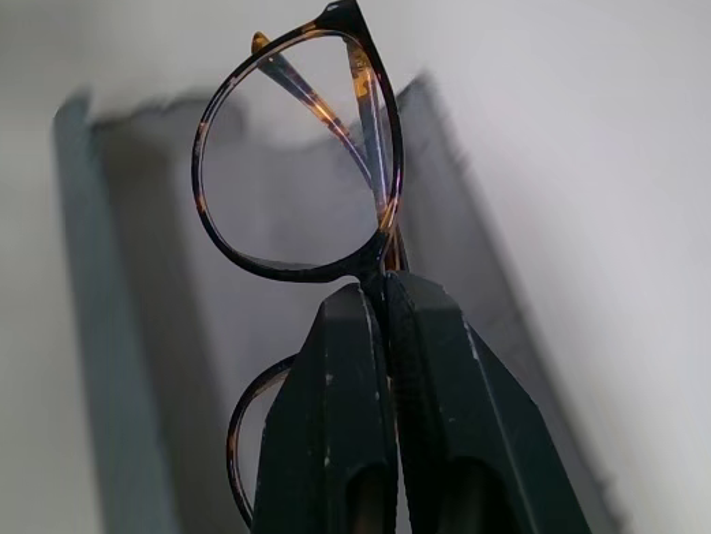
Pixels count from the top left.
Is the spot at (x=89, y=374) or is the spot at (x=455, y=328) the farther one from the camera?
the spot at (x=89, y=374)
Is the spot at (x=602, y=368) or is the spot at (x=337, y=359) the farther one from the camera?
the spot at (x=602, y=368)
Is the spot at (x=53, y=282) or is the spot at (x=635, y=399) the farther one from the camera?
the spot at (x=635, y=399)
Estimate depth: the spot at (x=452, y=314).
approximately 77 mm
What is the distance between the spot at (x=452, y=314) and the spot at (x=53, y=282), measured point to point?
approximately 125 mm
